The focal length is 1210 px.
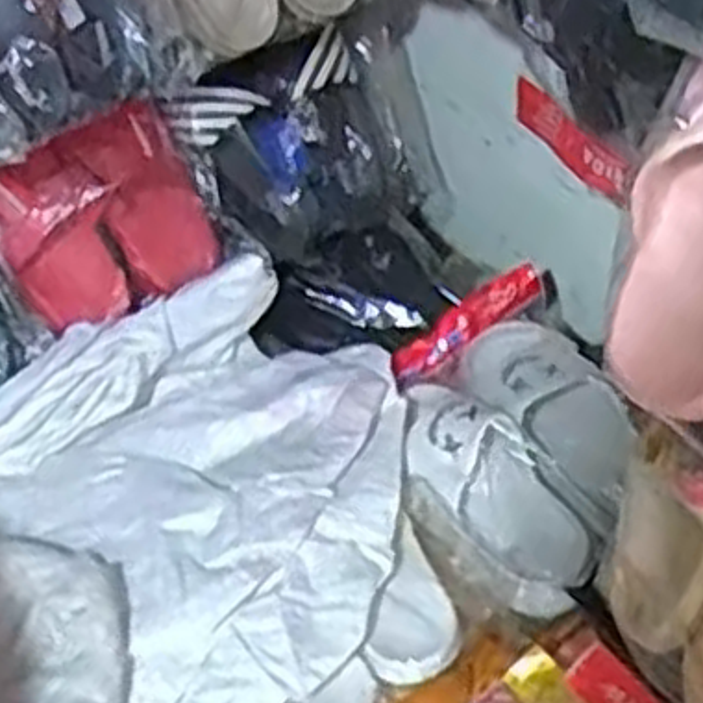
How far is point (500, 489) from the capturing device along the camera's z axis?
1039 mm

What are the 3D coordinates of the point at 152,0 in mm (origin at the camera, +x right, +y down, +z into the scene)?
(-169, -297, 1014)

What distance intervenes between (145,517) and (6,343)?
209 mm

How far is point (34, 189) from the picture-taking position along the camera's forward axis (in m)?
1.05

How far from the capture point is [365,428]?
107.2 cm

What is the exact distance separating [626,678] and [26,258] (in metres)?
0.62

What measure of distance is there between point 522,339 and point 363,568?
0.28 m

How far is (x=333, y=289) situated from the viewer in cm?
122.2

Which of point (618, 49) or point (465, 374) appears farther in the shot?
point (465, 374)

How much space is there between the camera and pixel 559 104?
95.3cm

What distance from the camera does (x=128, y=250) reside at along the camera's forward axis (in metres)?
1.13

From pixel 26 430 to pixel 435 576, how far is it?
0.39 m

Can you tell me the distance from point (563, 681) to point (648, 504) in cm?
15.9

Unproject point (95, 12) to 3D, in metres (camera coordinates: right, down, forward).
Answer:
(-0.211, -0.280, 0.987)

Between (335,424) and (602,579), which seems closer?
(602,579)

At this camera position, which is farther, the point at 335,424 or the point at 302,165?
the point at 302,165

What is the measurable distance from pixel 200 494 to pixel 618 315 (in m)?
0.47

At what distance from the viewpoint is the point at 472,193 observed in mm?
1416

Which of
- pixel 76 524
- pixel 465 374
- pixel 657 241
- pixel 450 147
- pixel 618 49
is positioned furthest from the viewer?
pixel 450 147

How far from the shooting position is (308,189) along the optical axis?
1.20 metres

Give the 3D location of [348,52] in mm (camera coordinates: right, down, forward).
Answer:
(-3, -301, 1200)

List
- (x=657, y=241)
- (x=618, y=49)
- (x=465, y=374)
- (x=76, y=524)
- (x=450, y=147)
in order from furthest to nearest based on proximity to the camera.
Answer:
(x=450, y=147), (x=465, y=374), (x=76, y=524), (x=618, y=49), (x=657, y=241)

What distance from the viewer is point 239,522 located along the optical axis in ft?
3.25
